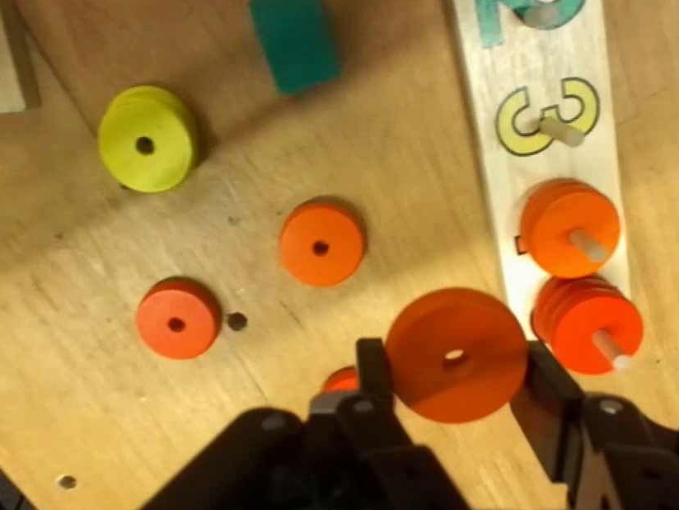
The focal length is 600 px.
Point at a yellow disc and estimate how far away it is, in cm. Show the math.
Location: (148, 133)
Edge pixels: (147, 86), (147, 191)
Size in pixels = 191 - 86 = 105 px
Actual size ~ 4.0 cm
Distance from the camera = focal length * actual size / size in pixels = 600 * 4.0 / 105 = 22.9 cm
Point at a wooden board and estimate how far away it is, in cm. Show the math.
Location: (536, 69)
Edge pixels: (481, 168), (615, 145)
Size in pixels = sqrt((615 - 481)**2 + (168 - 145)**2) = 136 px
Actual size ~ 5.6 cm
Distance from the camera = focal length * actual size / size in pixels = 600 * 5.6 / 136 = 24.7 cm
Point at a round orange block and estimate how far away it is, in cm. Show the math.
Location: (456, 343)
Edge pixels: (444, 289), (472, 420)
Size in pixels = sqrt((472 - 444)**2 + (420 - 289)**2) = 134 px
Actual size ~ 3.5 cm
Distance from the camera = focal length * actual size / size in pixels = 600 * 3.5 / 134 = 15.7 cm
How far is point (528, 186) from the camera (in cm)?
25.5
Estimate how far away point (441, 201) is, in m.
0.263
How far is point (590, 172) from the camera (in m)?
0.253
